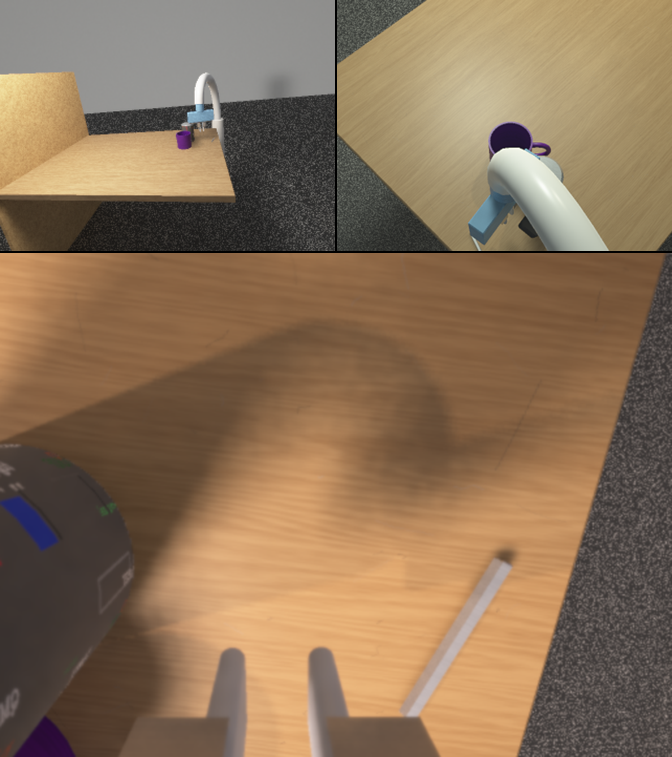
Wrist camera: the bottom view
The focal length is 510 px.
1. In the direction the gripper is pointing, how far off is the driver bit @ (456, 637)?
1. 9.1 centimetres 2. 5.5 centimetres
2
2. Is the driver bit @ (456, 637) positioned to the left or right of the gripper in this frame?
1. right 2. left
1
